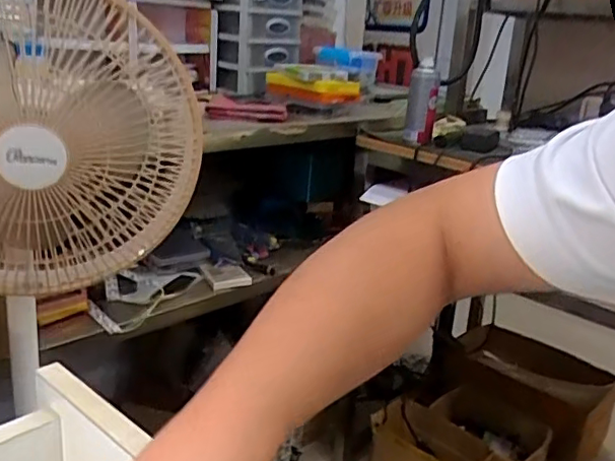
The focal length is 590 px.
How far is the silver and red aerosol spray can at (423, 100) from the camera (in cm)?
104.6
